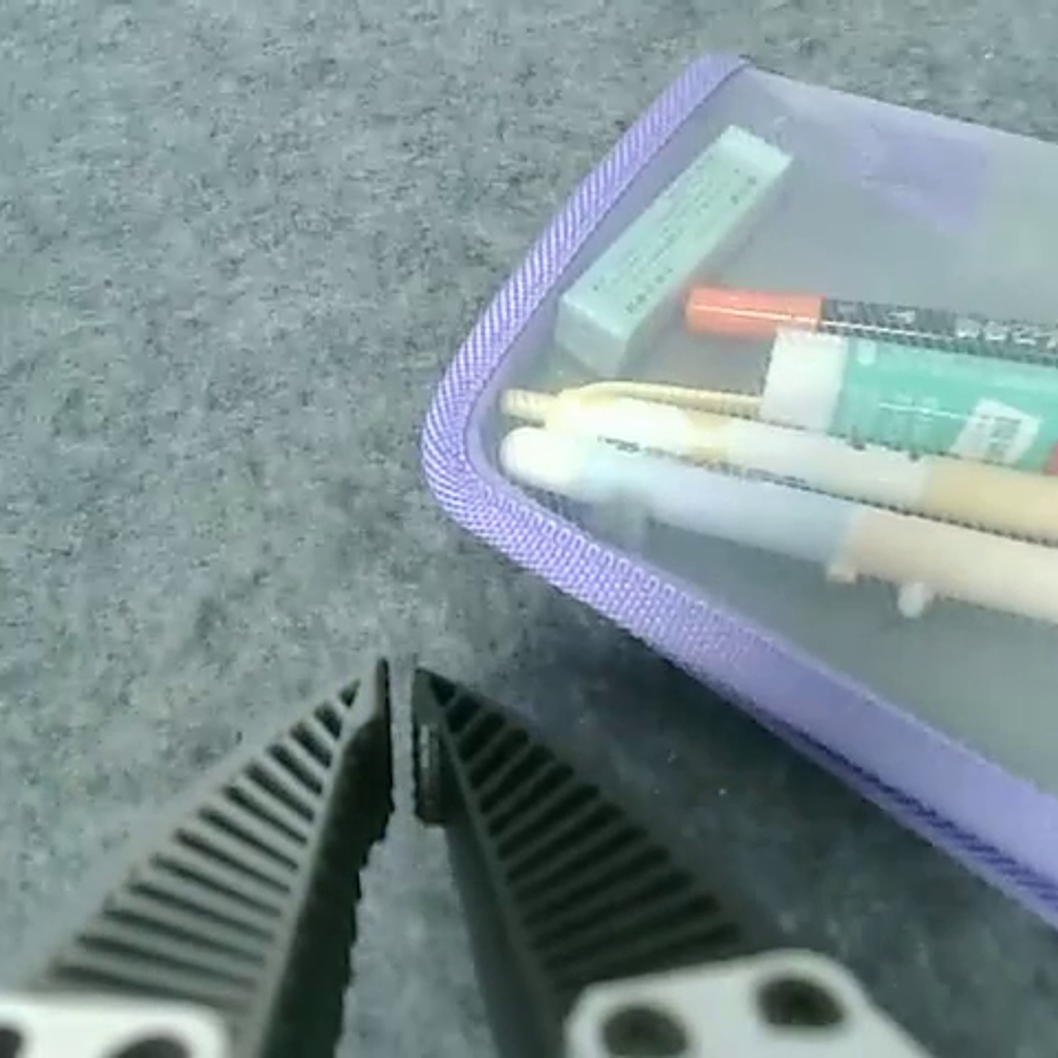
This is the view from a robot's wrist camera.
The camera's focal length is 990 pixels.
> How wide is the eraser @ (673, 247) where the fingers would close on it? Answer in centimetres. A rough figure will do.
roughly 2 cm
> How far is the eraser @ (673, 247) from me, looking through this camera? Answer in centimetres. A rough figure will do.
roughly 22 cm
